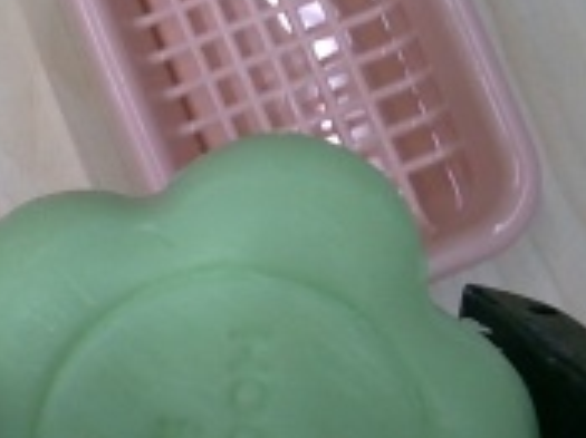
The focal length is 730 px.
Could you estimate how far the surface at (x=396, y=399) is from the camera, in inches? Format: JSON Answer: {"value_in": 2.6}
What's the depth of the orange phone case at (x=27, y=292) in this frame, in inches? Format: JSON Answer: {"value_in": null}
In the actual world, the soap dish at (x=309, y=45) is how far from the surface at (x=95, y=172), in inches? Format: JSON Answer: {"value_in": 2.5}
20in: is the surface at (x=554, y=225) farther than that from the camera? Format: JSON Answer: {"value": false}
